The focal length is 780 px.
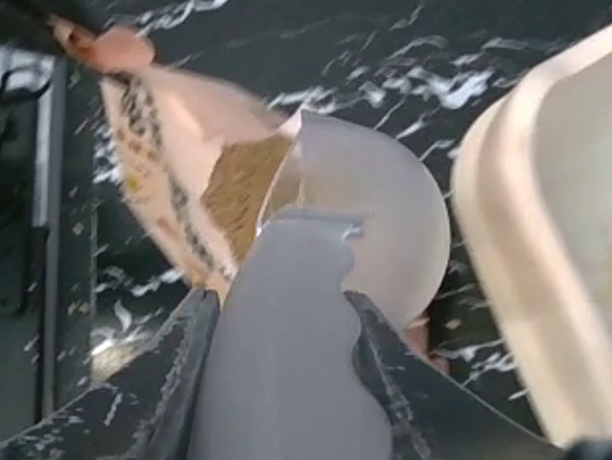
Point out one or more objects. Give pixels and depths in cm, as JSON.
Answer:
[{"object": "scoop", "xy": [371, 205], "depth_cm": 17.6}]

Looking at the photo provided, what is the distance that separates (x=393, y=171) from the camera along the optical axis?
18.6 centimetres

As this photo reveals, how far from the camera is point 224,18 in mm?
640

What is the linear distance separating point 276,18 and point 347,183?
1.580 ft

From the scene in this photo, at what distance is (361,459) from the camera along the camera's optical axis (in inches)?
3.58

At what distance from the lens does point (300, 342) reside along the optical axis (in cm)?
11.9

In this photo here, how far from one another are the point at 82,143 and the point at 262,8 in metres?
0.184

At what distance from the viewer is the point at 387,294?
16.9 centimetres

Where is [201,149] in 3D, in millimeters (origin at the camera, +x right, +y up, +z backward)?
(-42, 32, -309)

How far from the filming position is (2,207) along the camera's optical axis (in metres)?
0.606

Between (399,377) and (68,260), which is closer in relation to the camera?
(399,377)

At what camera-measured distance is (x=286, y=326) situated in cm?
12.4

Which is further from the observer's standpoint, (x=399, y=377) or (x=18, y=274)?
(x=18, y=274)

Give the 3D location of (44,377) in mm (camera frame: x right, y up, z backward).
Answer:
(-192, -108, -569)

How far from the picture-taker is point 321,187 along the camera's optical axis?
0.560 feet

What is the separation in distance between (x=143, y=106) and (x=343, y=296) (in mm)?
224

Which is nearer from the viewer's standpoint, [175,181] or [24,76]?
[175,181]

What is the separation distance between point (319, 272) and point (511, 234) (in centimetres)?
26.9
